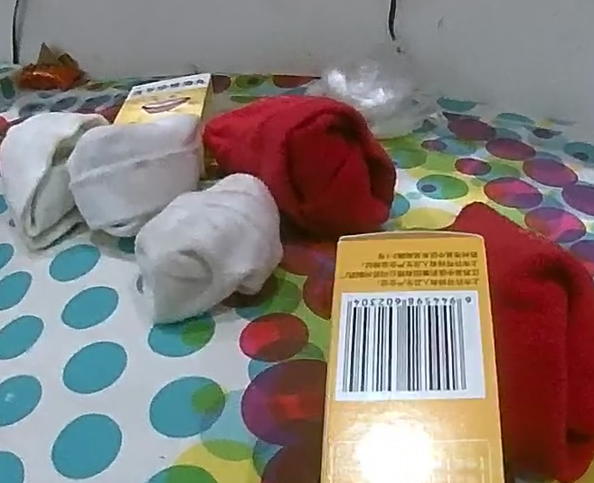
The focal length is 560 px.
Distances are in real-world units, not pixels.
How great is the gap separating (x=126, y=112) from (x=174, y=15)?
15.0 centimetres

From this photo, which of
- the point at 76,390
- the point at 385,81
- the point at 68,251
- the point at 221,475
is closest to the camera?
the point at 221,475

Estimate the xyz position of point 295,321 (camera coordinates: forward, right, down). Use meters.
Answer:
(0.196, -0.001, 0.028)

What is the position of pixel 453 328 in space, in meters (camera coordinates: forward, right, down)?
(0.094, 0.028, 0.015)

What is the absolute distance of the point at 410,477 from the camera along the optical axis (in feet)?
0.26

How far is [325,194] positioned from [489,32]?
7.46 inches

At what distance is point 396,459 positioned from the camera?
0.08 m

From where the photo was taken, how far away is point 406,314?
99 millimetres

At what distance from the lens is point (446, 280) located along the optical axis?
10.1cm

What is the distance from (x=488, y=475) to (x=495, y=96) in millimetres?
313

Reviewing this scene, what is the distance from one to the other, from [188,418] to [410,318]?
0.10 metres

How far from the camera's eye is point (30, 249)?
254mm

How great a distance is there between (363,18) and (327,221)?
195 millimetres

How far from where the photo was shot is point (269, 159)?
0.709ft

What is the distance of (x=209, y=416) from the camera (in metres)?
0.17

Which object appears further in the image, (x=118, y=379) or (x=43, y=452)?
(x=118, y=379)

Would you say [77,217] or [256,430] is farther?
[77,217]

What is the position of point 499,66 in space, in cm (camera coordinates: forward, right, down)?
(33.1, 12.4, -11.7)

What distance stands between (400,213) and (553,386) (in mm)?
141

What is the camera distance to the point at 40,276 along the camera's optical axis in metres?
0.24

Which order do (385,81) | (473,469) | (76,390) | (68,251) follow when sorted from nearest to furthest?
(473,469)
(76,390)
(68,251)
(385,81)

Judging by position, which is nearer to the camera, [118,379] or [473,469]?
[473,469]

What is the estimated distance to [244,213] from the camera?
0.661 feet
